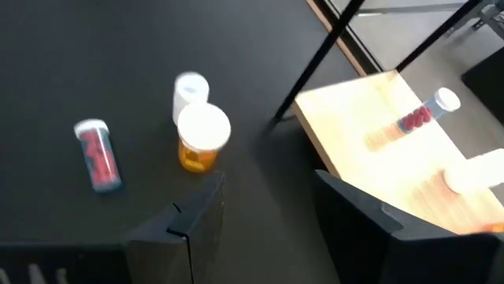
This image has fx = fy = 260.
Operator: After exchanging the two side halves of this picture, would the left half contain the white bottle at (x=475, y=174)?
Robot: yes
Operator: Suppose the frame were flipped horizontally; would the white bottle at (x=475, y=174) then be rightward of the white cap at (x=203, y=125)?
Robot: no
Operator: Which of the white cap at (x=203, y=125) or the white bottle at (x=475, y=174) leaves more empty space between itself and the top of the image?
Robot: the white bottle
